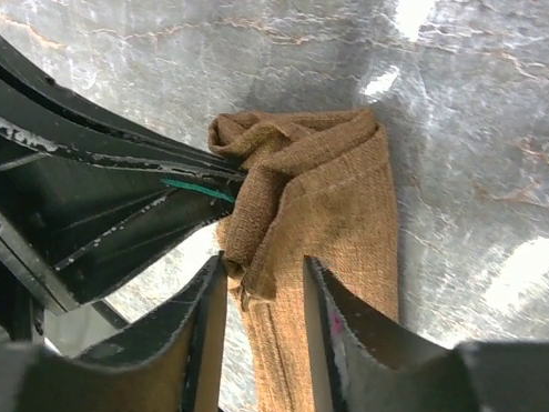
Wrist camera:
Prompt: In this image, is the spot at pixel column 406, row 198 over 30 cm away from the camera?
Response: No

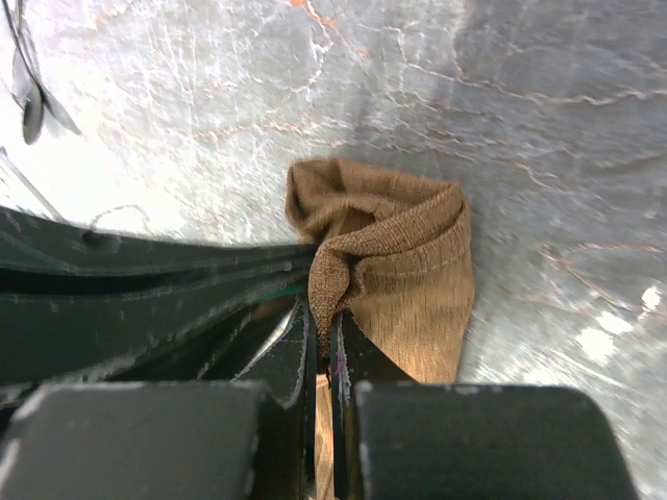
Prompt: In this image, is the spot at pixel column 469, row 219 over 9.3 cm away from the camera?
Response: Yes

